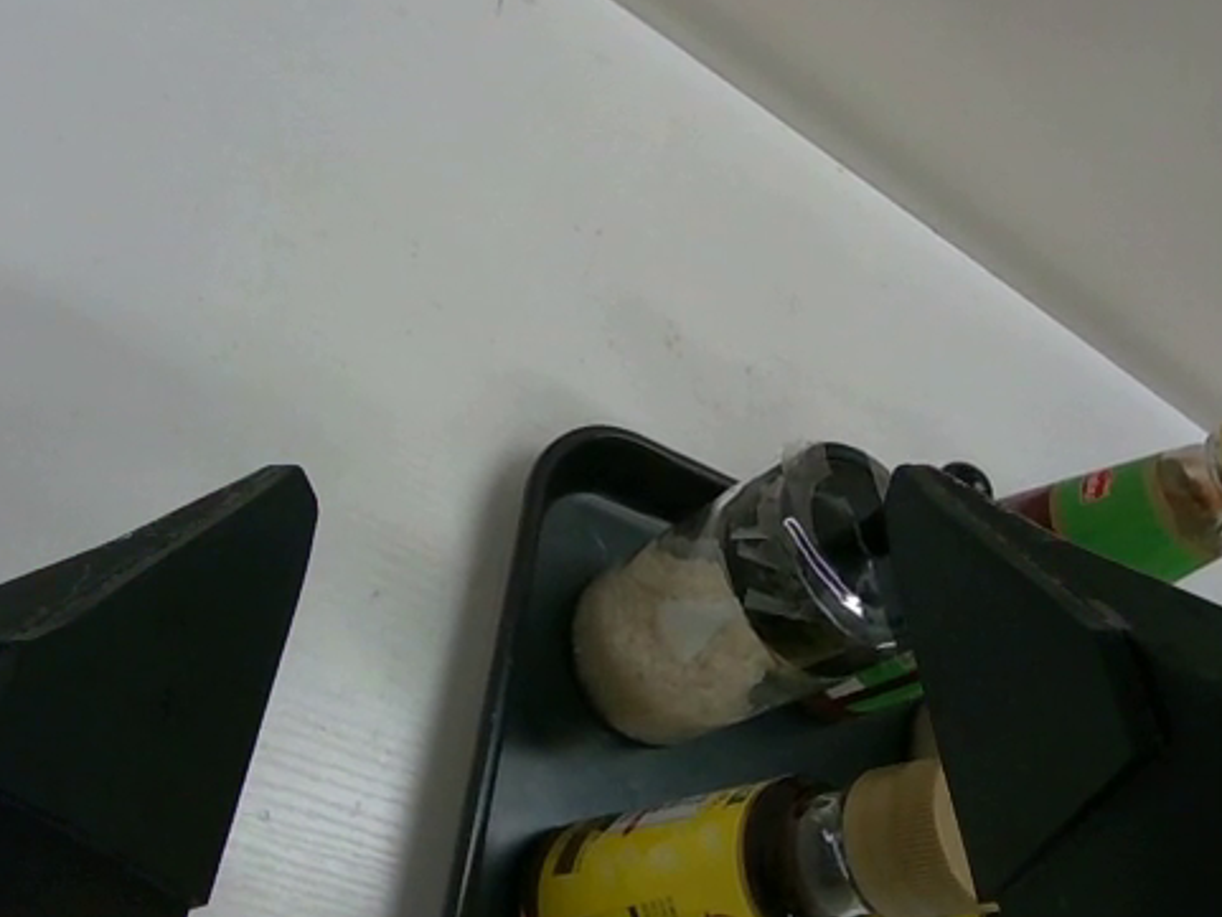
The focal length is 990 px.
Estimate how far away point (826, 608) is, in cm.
25.0
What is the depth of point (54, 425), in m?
0.272
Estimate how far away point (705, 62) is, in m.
0.569
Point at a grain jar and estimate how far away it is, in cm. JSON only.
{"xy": [710, 621], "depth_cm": 27.5}
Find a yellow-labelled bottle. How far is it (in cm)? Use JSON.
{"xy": [697, 897], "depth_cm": 21.8}
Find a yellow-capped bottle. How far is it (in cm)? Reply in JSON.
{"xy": [1177, 494], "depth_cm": 27.1}
